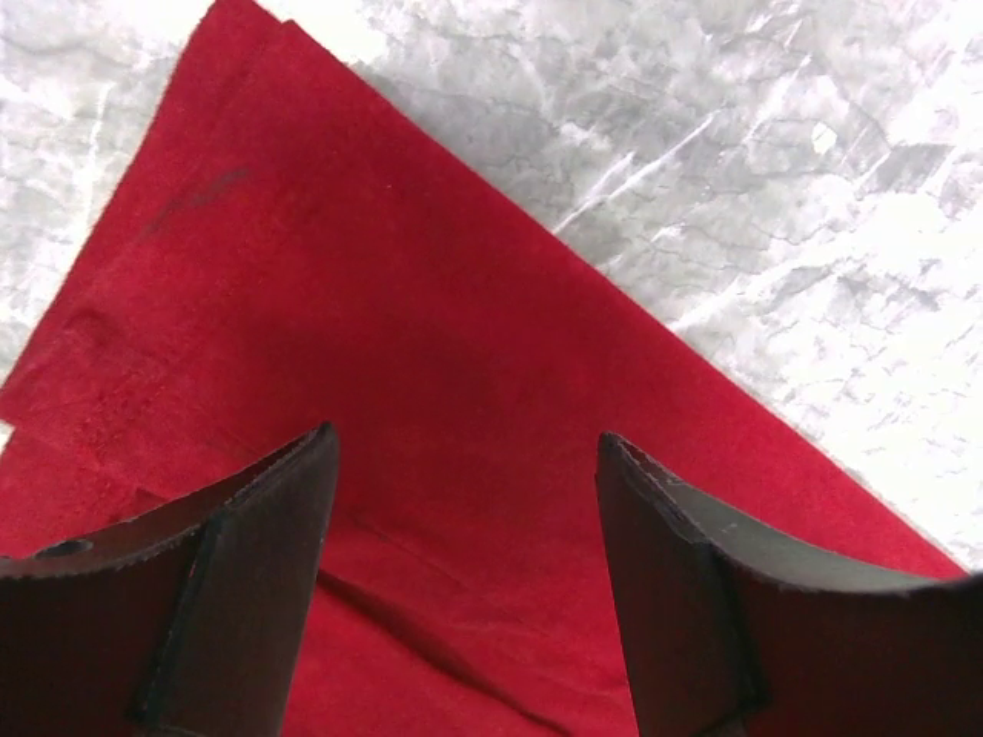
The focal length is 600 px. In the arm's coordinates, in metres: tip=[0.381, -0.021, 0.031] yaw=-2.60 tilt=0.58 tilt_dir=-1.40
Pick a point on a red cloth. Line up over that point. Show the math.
Red cloth: pixel (295, 264)
Going straight down, the gripper lands at: (456, 423)
Gap right in the picture ≈ -0.037 m
Gap up in the picture ≈ 0.043 m
Picture right, in the arm's axes = (cos(yaw), sin(yaw)) = (cos(-2.60), sin(-2.60)) = (-0.857, -0.516)
Picture up, in the arm's axes = (-sin(yaw), cos(yaw)) = (0.516, -0.857)
Move = gap right × picture right + gap up × picture up = -0.037 × (-0.857, -0.516) + 0.043 × (0.516, -0.857) = (0.054, -0.018) m
Target = tip + move = (0.381, -0.021) + (0.054, -0.018) = (0.435, -0.039) m
Distance to move = √(0.054² + (-0.018)²) = 0.057 m
Lined up already (within 0.02 m)? 0.057 ≥ 0.02, so no
